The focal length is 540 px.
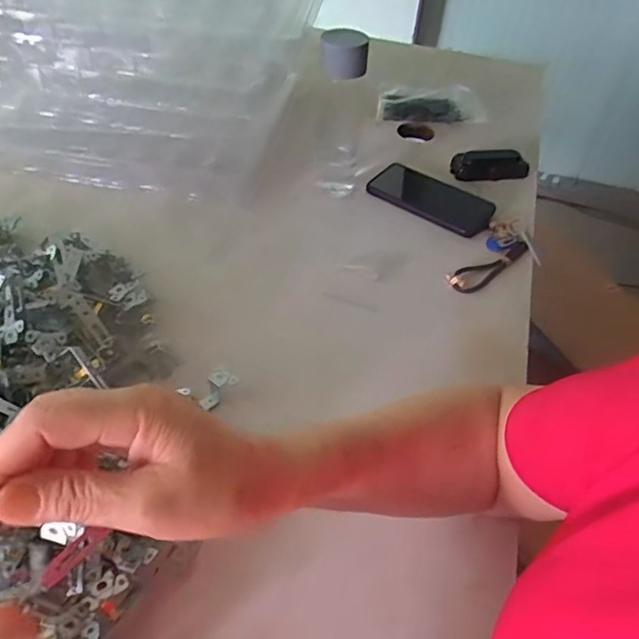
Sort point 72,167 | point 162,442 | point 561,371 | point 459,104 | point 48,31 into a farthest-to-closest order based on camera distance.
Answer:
point 561,371 → point 459,104 → point 72,167 → point 48,31 → point 162,442

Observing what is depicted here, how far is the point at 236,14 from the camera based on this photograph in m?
0.592

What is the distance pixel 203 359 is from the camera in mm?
694

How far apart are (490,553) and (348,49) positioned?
53.9 centimetres

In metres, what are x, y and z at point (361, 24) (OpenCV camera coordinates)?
(0.161, -1.132, 2.082)

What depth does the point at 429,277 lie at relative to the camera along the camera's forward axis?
65.6 centimetres

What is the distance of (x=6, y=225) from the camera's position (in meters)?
0.651

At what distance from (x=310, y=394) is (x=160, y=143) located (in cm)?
38.2

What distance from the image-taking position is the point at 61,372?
0.496m

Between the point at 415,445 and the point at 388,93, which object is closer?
the point at 415,445

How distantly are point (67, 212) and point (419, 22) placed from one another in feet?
6.114

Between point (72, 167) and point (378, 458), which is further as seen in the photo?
point (72, 167)

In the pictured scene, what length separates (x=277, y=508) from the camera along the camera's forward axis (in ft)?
0.912

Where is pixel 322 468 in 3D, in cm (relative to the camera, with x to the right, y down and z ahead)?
(0.1, 8.2, 30.1)

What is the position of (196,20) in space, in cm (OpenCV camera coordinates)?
(-13.5, -32.8, 59.5)

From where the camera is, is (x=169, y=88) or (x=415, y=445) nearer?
(x=415, y=445)

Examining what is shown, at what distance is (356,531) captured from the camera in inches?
17.53

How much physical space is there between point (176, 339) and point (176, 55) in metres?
0.333

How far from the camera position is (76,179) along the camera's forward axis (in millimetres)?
748

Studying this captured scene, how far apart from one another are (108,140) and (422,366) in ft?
1.648

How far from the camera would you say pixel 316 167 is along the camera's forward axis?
74.8 centimetres

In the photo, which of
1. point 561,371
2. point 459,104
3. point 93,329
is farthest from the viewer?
point 561,371

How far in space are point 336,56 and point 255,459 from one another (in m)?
0.527
